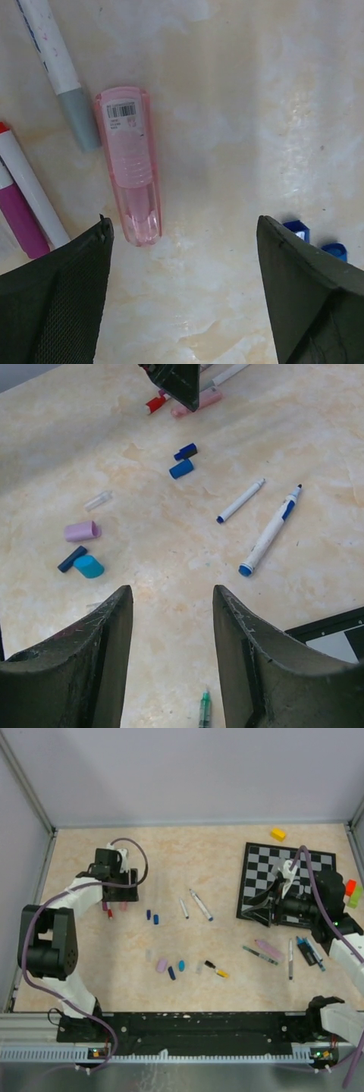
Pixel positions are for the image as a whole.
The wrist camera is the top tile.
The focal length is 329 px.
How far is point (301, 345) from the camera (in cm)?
9.1
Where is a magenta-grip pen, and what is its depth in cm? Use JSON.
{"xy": [17, 190], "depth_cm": 16.7}
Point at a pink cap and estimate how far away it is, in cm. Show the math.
Location: (129, 163)
Edge pixels: (119, 86), (145, 245)
Apparent size = sqrt((145 - 119)**2 + (245 - 86)**2) = 161 px
True size ~ 8.4 cm
Distance = focal length * true size / apparent size = 329 * 8.4 / 161 = 17.2 cm
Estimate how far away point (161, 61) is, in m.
0.16
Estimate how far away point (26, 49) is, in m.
0.15
